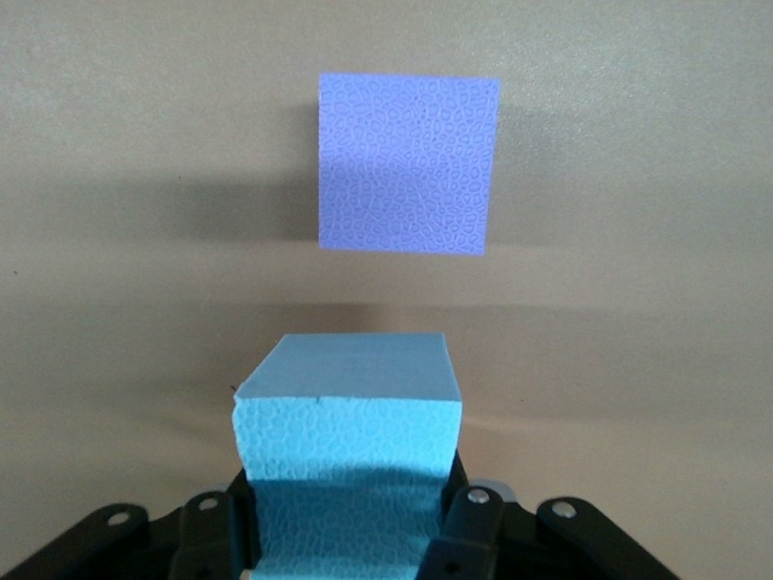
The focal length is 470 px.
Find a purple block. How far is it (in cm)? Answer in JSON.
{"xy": [408, 162], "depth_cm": 15.1}
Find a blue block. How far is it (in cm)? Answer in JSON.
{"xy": [352, 411], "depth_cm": 11.9}
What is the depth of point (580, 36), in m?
0.195
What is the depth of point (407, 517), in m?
0.128
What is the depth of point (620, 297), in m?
0.228
